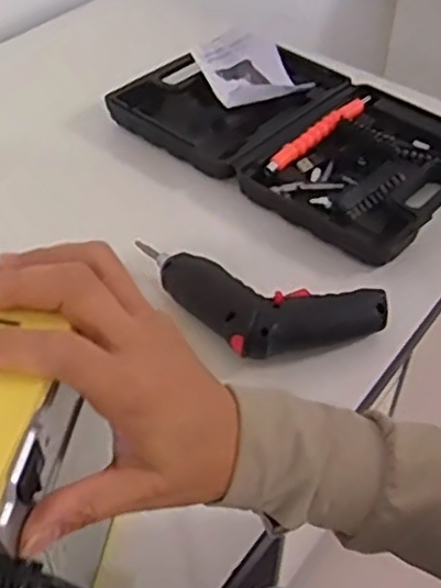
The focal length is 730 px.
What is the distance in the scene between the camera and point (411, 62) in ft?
6.363

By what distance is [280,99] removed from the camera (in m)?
0.767

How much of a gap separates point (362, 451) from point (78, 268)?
0.167 m

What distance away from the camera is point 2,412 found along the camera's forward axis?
283 mm

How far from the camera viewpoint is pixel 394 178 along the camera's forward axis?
26.28 inches

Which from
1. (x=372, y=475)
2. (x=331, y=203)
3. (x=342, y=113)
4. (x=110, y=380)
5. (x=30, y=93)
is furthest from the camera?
(x=30, y=93)

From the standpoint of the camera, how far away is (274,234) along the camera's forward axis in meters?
0.655

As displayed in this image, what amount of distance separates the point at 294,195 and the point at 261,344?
19.9 cm

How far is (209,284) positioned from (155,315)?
0.212 meters

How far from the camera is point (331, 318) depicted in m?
0.538

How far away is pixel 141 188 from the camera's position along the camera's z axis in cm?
70.7

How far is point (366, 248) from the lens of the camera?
0.612 meters

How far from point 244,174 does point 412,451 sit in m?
0.379

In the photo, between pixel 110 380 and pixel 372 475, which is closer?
pixel 110 380

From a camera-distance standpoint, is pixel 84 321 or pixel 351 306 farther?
pixel 351 306

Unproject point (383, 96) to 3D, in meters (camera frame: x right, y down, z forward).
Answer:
(0.172, -0.209, 0.766)

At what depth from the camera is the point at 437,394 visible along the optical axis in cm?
235.6

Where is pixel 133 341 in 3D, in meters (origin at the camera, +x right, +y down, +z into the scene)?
(-0.038, 0.021, 0.323)

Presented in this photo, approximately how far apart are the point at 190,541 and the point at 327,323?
184 millimetres

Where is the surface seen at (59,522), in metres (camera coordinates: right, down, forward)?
(-0.063, 0.090, 0.291)

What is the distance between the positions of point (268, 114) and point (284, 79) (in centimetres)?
5.5

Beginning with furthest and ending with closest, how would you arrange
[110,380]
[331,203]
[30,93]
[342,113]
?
[30,93]
[342,113]
[331,203]
[110,380]
